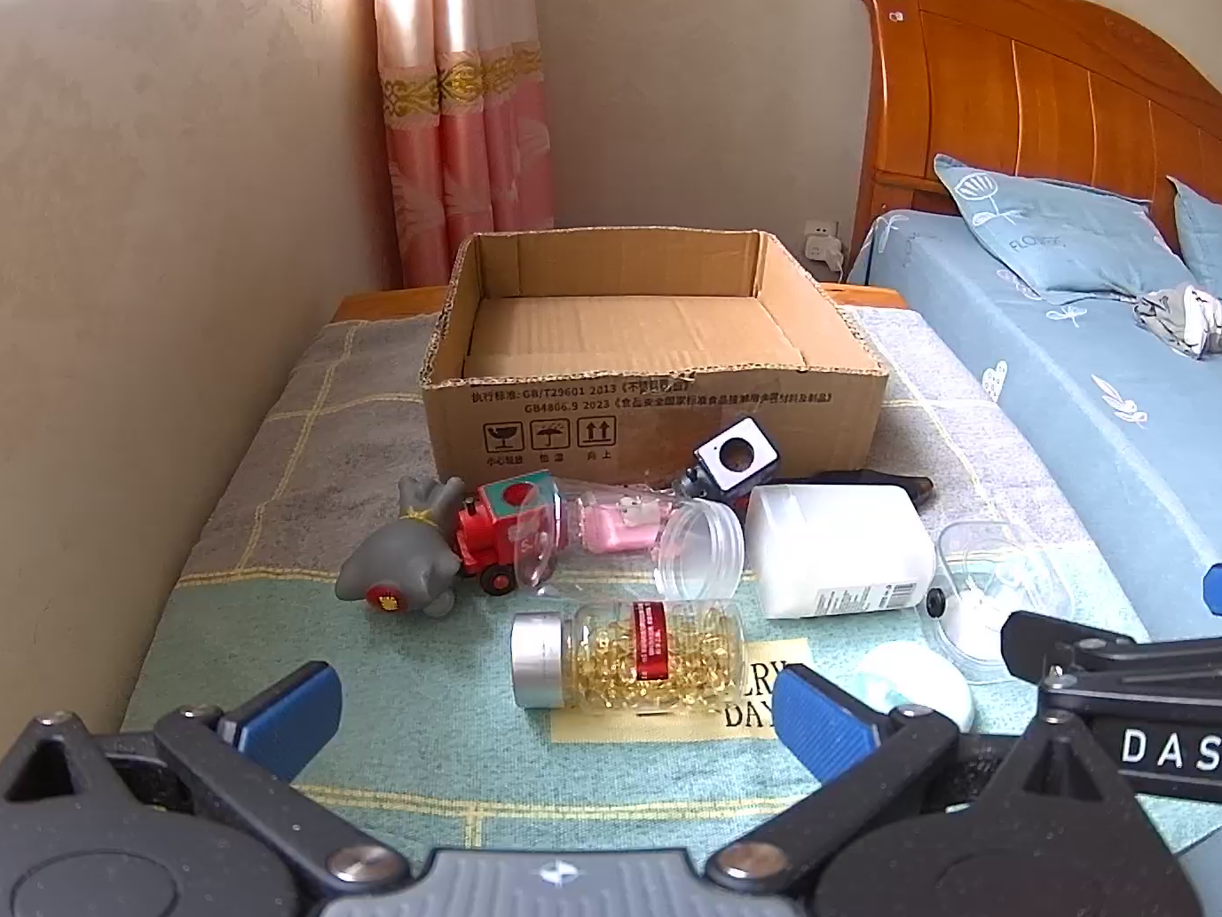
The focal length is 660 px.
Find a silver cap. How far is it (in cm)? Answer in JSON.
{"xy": [538, 659], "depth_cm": 24.8}
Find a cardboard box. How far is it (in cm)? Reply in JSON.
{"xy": [592, 354], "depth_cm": 45.3}
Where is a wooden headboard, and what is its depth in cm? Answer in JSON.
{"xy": [997, 74], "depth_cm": 94.7}
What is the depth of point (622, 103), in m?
1.203
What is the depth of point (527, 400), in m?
0.324
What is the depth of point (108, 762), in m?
0.073
